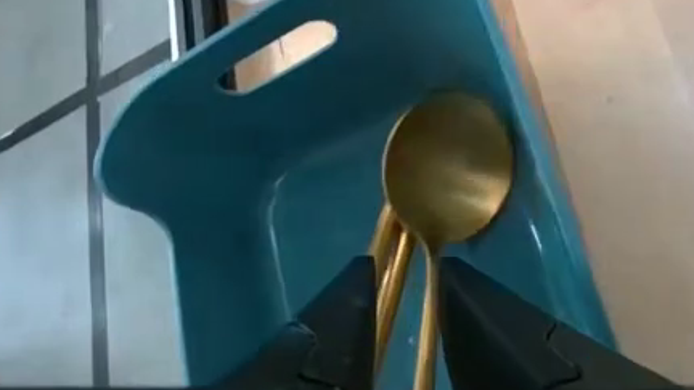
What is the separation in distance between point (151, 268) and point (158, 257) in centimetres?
4.1

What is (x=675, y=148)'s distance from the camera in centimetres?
16.3

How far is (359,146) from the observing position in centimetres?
22.0

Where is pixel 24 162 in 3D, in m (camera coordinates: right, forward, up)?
(-1.236, 2.025, 0.124)

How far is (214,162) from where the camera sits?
212 millimetres

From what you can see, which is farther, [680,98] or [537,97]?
[537,97]

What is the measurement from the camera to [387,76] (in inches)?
7.44

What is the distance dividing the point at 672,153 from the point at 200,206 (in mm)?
172

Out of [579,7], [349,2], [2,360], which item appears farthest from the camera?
[2,360]

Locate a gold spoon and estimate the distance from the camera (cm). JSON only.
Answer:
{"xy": [447, 185], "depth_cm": 17.4}

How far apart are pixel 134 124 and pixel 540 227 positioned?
0.473ft

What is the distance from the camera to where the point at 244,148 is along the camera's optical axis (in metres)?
0.215

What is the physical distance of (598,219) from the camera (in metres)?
0.172

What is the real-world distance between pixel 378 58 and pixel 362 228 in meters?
0.071

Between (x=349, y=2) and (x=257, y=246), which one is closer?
(x=349, y=2)

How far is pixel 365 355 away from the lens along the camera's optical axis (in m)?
0.071

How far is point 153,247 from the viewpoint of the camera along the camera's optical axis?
1559mm

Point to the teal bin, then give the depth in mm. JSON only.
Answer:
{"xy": [217, 172], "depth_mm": 216}

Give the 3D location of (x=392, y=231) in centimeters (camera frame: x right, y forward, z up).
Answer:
(1.6, 17.8, -1.3)
